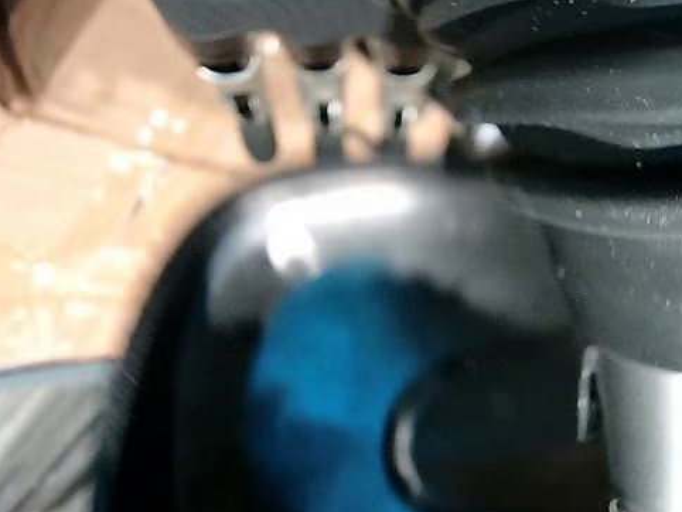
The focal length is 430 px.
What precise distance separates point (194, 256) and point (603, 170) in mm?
121

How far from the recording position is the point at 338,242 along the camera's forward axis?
179 mm

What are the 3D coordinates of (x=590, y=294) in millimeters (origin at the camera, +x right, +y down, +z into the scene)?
(45, 7, 77)

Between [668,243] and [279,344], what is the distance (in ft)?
0.505

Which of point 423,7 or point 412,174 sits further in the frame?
point 412,174

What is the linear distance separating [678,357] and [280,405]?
0.497ft

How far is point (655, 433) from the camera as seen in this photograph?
7.9 centimetres

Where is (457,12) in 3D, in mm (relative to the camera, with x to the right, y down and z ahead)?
(17, -35, 63)

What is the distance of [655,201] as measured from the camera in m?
0.061

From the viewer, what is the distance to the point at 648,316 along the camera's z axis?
70mm

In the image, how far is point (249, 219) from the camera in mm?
149

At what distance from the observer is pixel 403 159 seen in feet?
0.482

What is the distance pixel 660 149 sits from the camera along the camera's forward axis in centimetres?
6.1

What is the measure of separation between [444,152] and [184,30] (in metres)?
0.100

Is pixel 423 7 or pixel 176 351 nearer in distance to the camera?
pixel 423 7

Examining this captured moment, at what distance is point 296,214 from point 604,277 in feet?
0.344

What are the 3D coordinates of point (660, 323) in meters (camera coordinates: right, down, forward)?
(0.052, 0.011, 0.069)

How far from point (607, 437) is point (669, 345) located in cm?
3.3

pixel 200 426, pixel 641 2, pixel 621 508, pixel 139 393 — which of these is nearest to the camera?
pixel 641 2

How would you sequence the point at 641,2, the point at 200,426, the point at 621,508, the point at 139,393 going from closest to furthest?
the point at 641,2, the point at 621,508, the point at 139,393, the point at 200,426

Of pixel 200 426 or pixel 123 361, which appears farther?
pixel 200 426

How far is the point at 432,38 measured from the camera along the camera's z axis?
0.232 feet

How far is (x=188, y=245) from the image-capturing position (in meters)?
0.144
